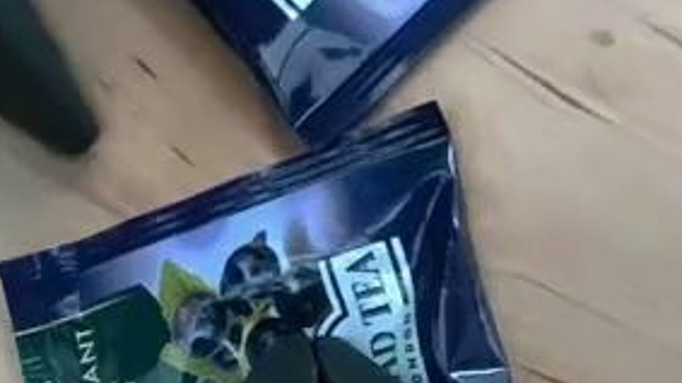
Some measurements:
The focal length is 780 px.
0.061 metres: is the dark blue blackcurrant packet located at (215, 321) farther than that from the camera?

yes

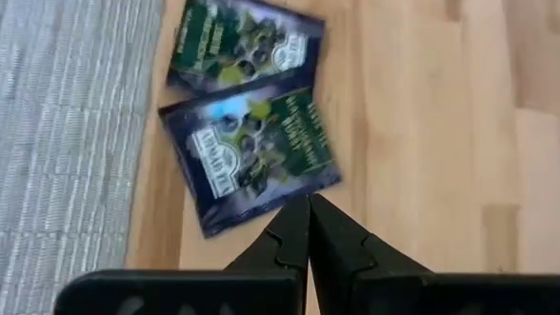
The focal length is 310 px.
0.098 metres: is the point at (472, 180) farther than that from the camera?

yes

